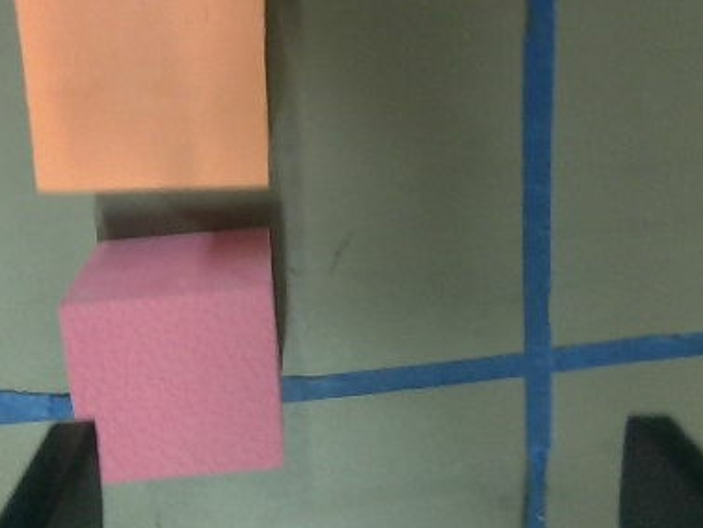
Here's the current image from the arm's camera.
In terms of distance to the camera, between the spot at <315, 415> and the spot at <430, 8> the larger belongs to the spot at <315, 415>.
Measured in 3D, the distance from the spot at <482, 298> to the spot at <430, 8> is 104 mm.
When the spot at <588, 99> and the spot at <579, 447> are compared by camera distance, the farther is the spot at <579, 447>.
A string stretched from the spot at <315, 415> to the spot at <558, 112> would measure 139 mm.
The segment joining the spot at <588, 99> and the spot at <408, 90> has a length of 61 mm.
The spot at <408, 90> appears at a camera distance of 283 mm.
As far as I can tell, the spot at <558, 112> is 292 mm from the camera.
